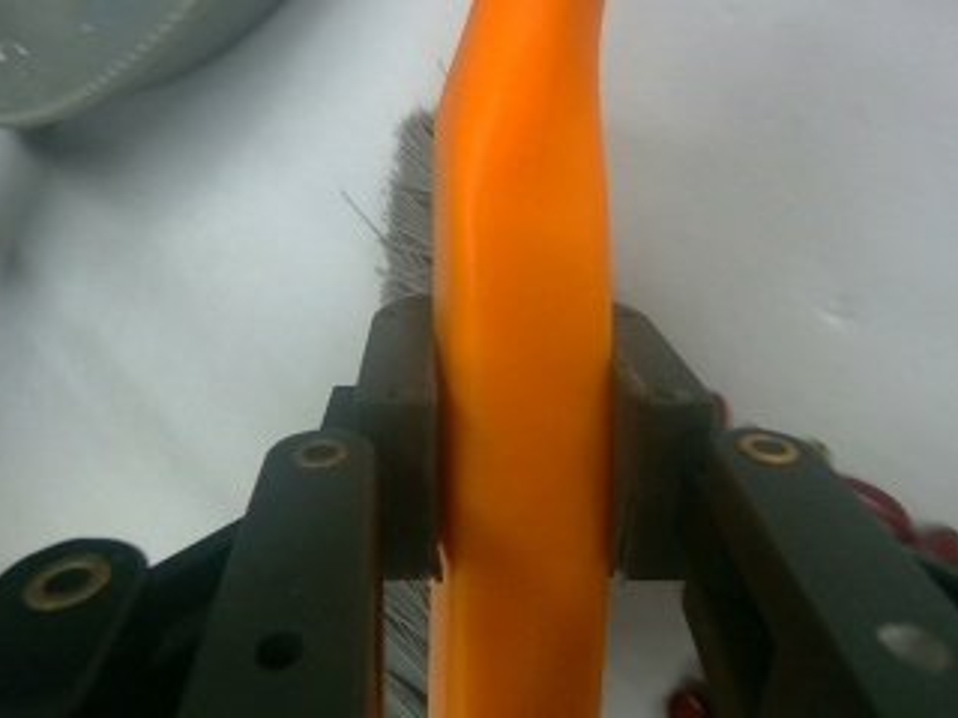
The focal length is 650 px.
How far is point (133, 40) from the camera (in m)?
0.143
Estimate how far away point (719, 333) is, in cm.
11.7
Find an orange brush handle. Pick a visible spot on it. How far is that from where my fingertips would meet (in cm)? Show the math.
Where the fingertips would meet: pixel (508, 396), depth ≈ 11.2 cm
Orange brush handle: pixel (522, 198), depth ≈ 6.9 cm
Ahead = object depth - fingertip depth = 6.9 - 11.2 = -4.3 cm
Right of the fingertips ≈ -0.2 cm
Down from the fingertips ≈ -2.4 cm
Distance = √(ahead² + right² + down²) = √((-4.3)² + (-0.2)² + (-2.4)²) = 4.9 cm
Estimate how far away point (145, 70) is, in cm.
14.6
